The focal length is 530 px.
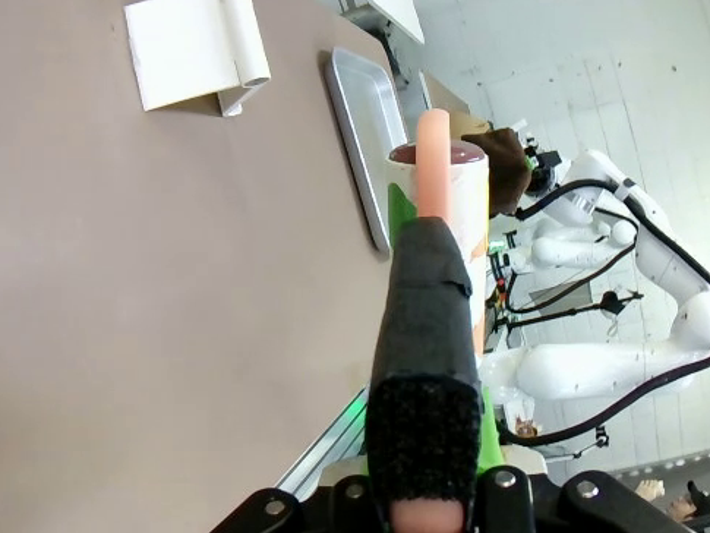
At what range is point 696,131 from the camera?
10.528ft

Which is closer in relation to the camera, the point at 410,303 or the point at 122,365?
the point at 410,303

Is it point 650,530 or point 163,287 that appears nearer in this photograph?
point 650,530

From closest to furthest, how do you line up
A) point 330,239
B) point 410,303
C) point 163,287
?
1. point 410,303
2. point 163,287
3. point 330,239

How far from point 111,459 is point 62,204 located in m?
0.17

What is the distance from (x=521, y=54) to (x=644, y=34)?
3.151 ft

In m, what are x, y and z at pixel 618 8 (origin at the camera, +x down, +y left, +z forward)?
(-1.949, -1.894, 3.253)

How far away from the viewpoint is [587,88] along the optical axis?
3.51 meters

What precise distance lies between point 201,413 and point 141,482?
0.09 metres

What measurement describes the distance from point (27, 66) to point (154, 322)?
0.700 feet

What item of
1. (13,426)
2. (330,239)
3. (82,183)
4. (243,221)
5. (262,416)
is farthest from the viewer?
(330,239)

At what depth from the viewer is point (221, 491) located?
1.324ft

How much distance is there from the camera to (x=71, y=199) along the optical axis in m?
0.33

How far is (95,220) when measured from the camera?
0.35 metres

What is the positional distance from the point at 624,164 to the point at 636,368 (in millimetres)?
3171

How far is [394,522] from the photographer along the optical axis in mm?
93

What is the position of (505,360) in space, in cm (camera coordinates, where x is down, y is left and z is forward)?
(19.4, -30.9, 104.2)

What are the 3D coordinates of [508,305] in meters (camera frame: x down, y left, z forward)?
(0.207, -0.828, 2.760)

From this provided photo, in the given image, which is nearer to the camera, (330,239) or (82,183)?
(82,183)

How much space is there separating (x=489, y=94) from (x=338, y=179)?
3.46 m

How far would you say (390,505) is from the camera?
0.305 ft

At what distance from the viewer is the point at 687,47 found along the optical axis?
10.166 ft

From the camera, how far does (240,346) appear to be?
47.7 cm
